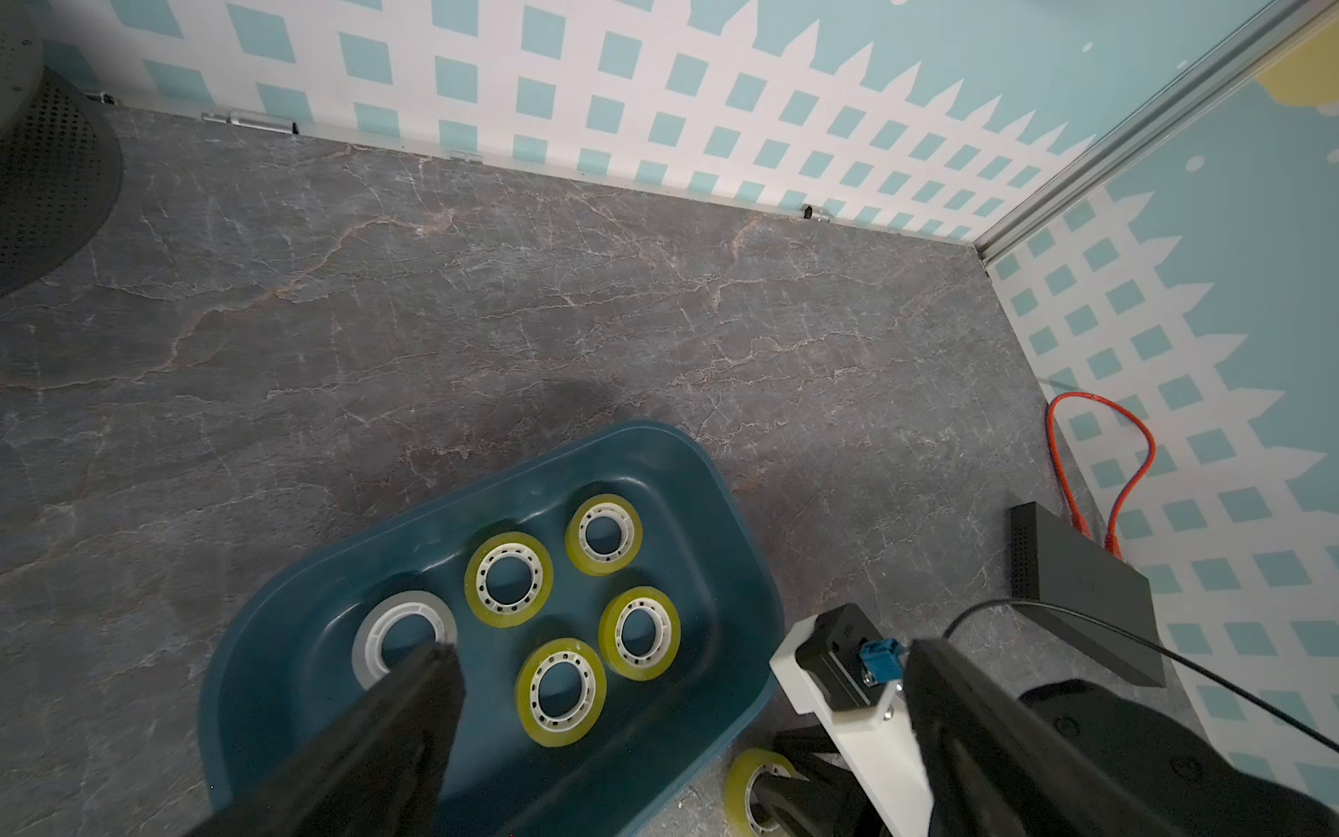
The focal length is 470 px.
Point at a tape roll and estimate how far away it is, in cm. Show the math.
Pixel: (611, 507)
Opposite edges: (568, 555), (637, 515)
Size in pixels = √((637 - 568)² + (555 - 515)²) = 80 px
Real size ≈ 4.9 cm
Distance = focal length · real size / size in pixels = 470 · 4.9 / 80 = 28.8 cm
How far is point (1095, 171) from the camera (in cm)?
58.0
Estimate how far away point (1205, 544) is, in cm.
52.1
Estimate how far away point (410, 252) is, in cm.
33.9
